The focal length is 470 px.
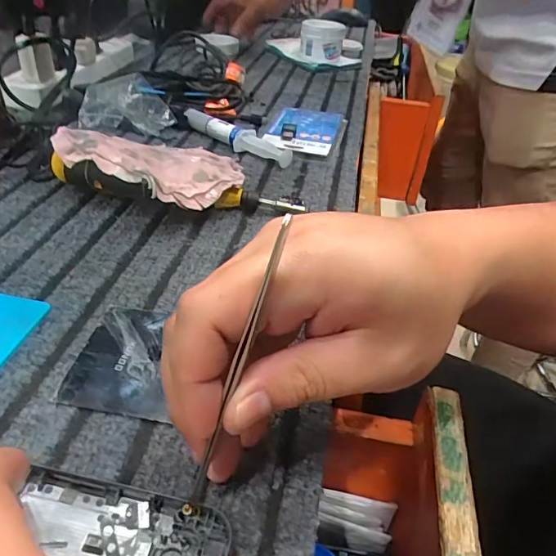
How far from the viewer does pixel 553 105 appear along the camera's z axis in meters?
0.68

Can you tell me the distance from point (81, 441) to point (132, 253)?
16.0 centimetres

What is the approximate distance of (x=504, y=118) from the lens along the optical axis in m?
0.72

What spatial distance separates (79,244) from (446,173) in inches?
35.11

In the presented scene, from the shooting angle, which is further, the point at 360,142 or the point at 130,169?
the point at 360,142

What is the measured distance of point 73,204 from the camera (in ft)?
1.33

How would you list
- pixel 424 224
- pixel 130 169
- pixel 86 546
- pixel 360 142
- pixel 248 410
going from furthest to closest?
1. pixel 360 142
2. pixel 130 169
3. pixel 424 224
4. pixel 86 546
5. pixel 248 410

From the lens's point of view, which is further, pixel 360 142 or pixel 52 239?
pixel 360 142

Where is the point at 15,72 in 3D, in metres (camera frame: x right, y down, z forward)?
(-0.311, -0.244, 0.557)

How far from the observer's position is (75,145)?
0.37 meters

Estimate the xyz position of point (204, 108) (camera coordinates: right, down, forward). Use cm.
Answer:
(-9.2, -21.1, 58.3)

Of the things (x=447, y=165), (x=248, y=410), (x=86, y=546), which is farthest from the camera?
(x=447, y=165)

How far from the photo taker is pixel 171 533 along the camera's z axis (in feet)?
0.65

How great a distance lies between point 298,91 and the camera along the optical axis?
0.70 meters

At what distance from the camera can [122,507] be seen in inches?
7.99

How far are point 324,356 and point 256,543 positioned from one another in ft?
0.30

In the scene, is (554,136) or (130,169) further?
(554,136)

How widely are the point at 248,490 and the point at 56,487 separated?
0.09 metres

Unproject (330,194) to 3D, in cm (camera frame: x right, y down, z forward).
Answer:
(5.1, -8.2, 45.7)

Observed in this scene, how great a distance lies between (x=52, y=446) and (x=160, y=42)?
844mm

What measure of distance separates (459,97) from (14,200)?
818 millimetres

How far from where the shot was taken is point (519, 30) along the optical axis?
0.68 m

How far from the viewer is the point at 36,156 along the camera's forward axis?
46.0 centimetres
